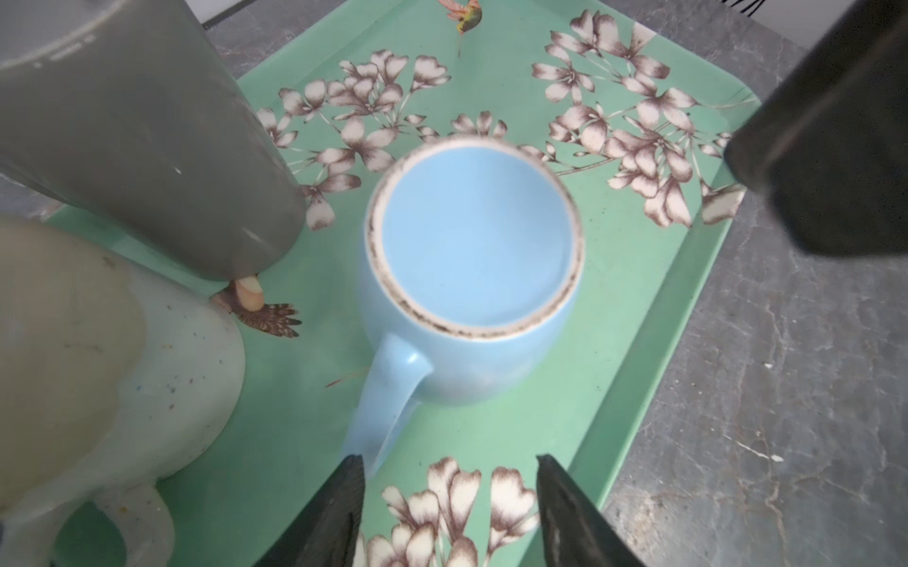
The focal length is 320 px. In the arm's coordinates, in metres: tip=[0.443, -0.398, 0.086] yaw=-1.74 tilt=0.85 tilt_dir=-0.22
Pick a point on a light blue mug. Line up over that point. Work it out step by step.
Light blue mug: at (471, 268)
Spot straight below the gripper: (440, 452)
Offset right in the picture ≈ 0.004 m
Offset up in the picture ≈ 0.046 m
Picture right, in the arm's axes = (cos(yaw), sin(yaw)) = (cos(-1.74), sin(-1.74)) = (-0.168, -0.986)
Picture up, in the arm's axes = (-sin(yaw), cos(yaw)) = (0.986, -0.168)
Move = offset right × picture right + offset up × picture up = 0.004 × (-0.168, -0.986) + 0.046 × (0.986, -0.168) = (0.045, -0.012) m
Target = tip + move = (0.443, -0.398) + (0.045, -0.012) = (0.488, -0.410) m
Length of the move = √(0.045² + (-0.012)²) = 0.047 m
Lined up before the move (within 0.02 m)? 0.047 ≥ 0.02, so no
